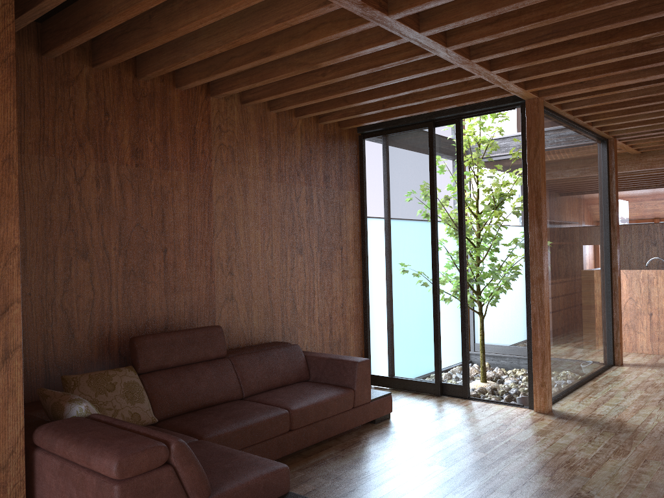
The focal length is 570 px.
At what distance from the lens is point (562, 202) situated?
15.7 ft

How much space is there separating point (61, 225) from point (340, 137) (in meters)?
2.58

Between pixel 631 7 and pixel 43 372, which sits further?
pixel 43 372

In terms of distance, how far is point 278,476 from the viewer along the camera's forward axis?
240 centimetres

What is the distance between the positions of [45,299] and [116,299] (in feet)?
1.33

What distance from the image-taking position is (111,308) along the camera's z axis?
3338 mm

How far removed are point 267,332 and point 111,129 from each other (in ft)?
5.90

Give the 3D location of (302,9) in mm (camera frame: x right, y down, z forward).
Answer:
(-178, -1113, 2634)

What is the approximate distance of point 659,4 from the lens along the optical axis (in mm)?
2711

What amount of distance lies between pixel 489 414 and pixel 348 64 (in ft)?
8.66

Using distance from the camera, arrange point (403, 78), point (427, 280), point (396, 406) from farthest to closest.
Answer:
point (427, 280), point (396, 406), point (403, 78)

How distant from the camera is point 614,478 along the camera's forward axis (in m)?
2.96

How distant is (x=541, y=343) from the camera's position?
4.18m

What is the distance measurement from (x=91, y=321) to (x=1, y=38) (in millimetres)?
1628

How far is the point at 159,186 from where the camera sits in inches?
142

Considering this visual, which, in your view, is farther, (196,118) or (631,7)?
(196,118)

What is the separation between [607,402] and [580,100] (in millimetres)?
2351

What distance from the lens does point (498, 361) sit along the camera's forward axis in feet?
21.6

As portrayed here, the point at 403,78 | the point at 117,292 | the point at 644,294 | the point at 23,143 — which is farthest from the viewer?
the point at 644,294

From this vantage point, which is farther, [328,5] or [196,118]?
[196,118]

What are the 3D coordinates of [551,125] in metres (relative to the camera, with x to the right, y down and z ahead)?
(1.68, -1.02, 4.61)

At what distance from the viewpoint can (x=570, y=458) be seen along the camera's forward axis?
10.7 feet

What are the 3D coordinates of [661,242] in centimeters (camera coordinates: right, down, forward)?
(473, -15, 851)
